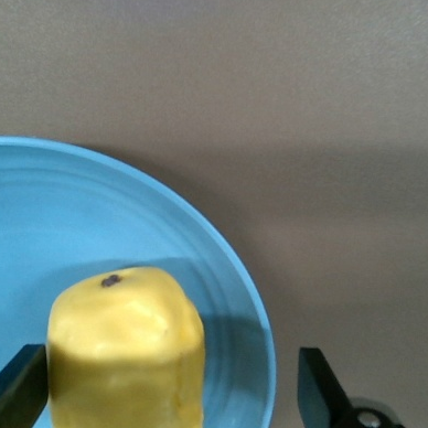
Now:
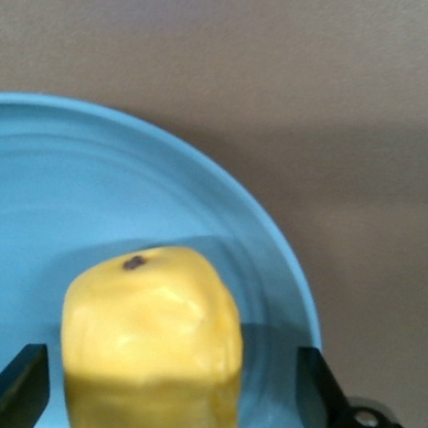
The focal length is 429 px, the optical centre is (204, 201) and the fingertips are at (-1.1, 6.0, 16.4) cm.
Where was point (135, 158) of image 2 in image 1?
[115, 190]
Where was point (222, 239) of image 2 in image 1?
[190, 261]
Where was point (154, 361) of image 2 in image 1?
[124, 365]
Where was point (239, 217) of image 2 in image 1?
[205, 243]
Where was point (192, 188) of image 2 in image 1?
[165, 216]
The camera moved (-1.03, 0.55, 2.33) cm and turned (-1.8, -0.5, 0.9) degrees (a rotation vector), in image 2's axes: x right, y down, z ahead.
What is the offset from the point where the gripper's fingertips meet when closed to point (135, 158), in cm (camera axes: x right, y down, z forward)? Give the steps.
In image 1: (115, 190)
Lens distortion: small
With the camera's turn undone = (115, 190) rotated by (1.8, 0.5, -0.9) degrees = (119, 178)
Shift in y = 178 - 158 = 20 px
Pixels from centre = 178 - 201 = -23 px
Depth = (focal length * move down - pixels from centre * move ahead) / shift = (429 * 0.55 - (-23) * 2.33) / 20 = (235.95 - (-53.59)) / 20 = 289.54 / 20 = 14.5 cm
Right of the camera = (x - centre x) * depth / focal length = (135 - 204) * 14.5 / 429 = -2.3 cm
Down from the camera = (y - centre y) * depth / focal length = (158 - 201) * 14.5 / 429 = -1.5 cm
From the fingertips = (right, down, depth) - fingertips = (-2.3, -1.5, 14.5) - (-1.1, 6.0, 16.4) = (-1.2, -7.5, -1.9) cm
Would the fingertips close on that exact spot? no
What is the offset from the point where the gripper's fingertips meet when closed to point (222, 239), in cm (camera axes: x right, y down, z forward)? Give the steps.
In image 1: (190, 261)
Lens distortion: small
With the camera's turn undone = (190, 261) rotated by (1.8, 0.5, -0.9) degrees = (195, 247)
Shift in x = 195 - 222 = -27 px
Pixels from centre = 195 - 204 = -9 px
Depth = (focal length * move right - pixels from centre * move ahead) / shift = (429 * (-1.03) - (-9) * 2.33) / (-27) = (-441.87 - (-20.97)) / (-27) = -420.9 / (-27) = 15.6 cm
Right of the camera = (x - centre x) * depth / focal length = (222 - 204) * 15.6 / 429 = 0.7 cm
Down from the camera = (y - centre y) * depth / focal length = (239 - 201) * 15.6 / 429 = 1.4 cm
From the fingertips = (right, down, depth) - fingertips = (0.7, 1.4, 15.6) - (-1.1, 6.0, 16.4) = (1.8, -4.6, -0.8) cm
Would the fingertips close on that exact spot? no
